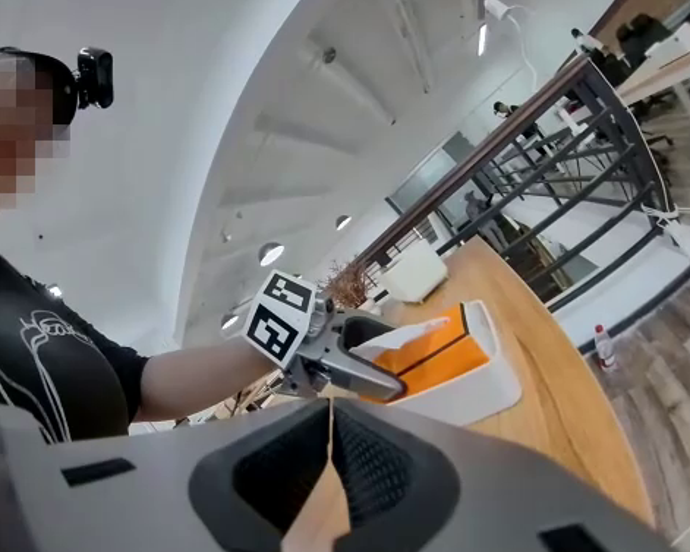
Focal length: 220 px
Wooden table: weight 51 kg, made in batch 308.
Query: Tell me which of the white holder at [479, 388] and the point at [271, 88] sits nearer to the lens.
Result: white holder at [479, 388]
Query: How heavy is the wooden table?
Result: The wooden table weighs 51 kg.
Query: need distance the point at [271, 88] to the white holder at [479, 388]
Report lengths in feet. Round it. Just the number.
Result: 7
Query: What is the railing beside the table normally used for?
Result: It's normally used to keep people from falling over an edge.
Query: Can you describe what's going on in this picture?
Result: A person in a dark T-shirt is working at a wooden table, with a grey gripper reaching to an orange item in a white container. Another gripper fills the bottom of the view. Behind them are a dark railing, white walls and an office-like area with desks and people.
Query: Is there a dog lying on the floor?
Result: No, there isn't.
